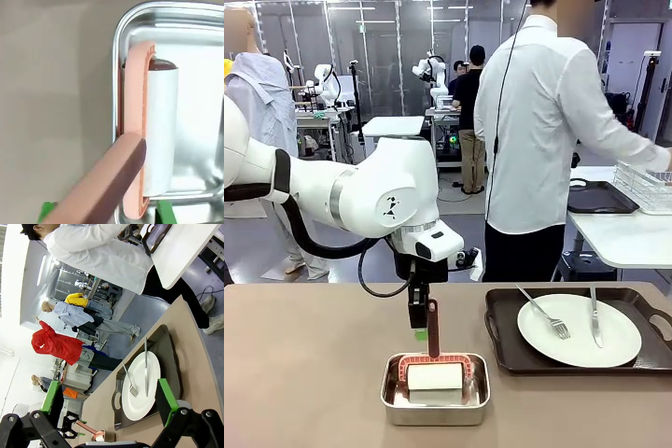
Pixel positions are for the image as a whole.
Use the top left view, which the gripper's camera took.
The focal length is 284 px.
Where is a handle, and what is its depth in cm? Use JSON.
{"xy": [88, 214], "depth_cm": 11.8}
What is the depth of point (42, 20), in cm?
21.8
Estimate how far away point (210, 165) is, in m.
0.26
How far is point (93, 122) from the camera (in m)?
0.25
